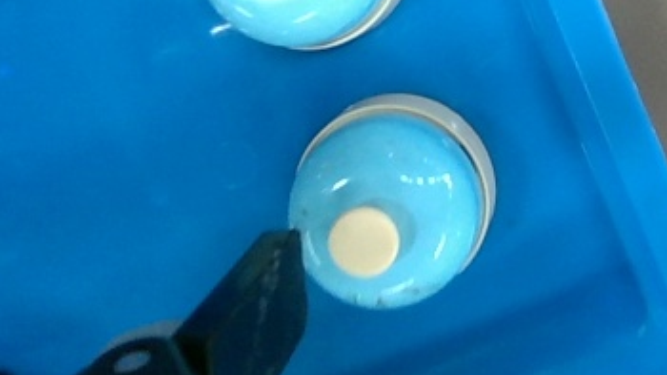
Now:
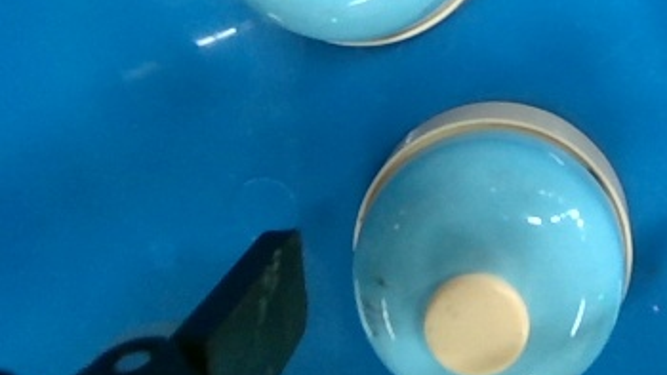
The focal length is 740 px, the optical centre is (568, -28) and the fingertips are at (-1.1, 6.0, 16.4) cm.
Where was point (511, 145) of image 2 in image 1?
[402, 124]
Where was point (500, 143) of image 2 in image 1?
[394, 123]
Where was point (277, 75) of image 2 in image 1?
[251, 66]
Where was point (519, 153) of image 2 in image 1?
[406, 130]
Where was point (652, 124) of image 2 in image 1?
[513, 113]
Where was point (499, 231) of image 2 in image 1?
[387, 182]
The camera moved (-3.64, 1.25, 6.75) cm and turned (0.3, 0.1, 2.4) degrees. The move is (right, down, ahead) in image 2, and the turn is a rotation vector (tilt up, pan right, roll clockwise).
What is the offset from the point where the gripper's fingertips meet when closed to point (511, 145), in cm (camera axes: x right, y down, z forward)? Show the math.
Match in image 1: (402, 124)
Lens distortion: small
Without the rotation = (402, 124) rotated by (-0.3, -0.1, -2.4) degrees = (407, 135)
Shift in x = 407 - 511 = -104 px
Pixels from centre = 407 - 568 = -161 px
Depth = (focal length * move right - pixels from centre * move ahead) / shift = (740 * (-3.64) - (-161) * 6.75) / (-104) = (-2693.6 - (-1086.75)) / (-104) = -1606.85 / (-104) = 15.5 cm
Right of the camera = (x - centre x) * depth / focal length = (511 - 568) * 15.5 / 740 = -1.2 cm
Down from the camera = (y - centre y) * depth / focal length = (145 - (-28)) * 15.5 / 740 = 3.6 cm
Offset = (right, down, depth) - fingertips = (-1.2, 3.6, 15.5) - (-1.1, 6.0, 16.4) = (-0.1, -2.4, -0.9) cm
Is that point where the fingertips would close? no
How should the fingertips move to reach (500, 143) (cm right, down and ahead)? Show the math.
Match in image 1: (394, 123)
Lens distortion: small
Without the rotation = (394, 123) rotated by (-0.3, -0.1, -2.4) degrees = (399, 134)
Shift in x = 399 - 500 = -101 px
Pixels from centre = 399 - 568 = -169 px
Depth = (focal length * move right - pixels from centre * move ahead) / shift = (740 * (-3.64) - (-169) * 6.75) / (-101) = (-2693.6 - (-1140.75)) / (-101) = -1552.85 / (-101) = 15.4 cm
Right of the camera = (x - centre x) * depth / focal length = (500 - 568) * 15.4 / 740 = -1.4 cm
Down from the camera = (y - centre y) * depth / focal length = (143 - (-28)) * 15.4 / 740 = 3.6 cm
Offset = (right, down, depth) - fingertips = (-1.4, 3.6, 15.4) - (-1.1, 6.0, 16.4) = (-0.3, -2.4, -1.0) cm
Is that point where the fingertips would close? no
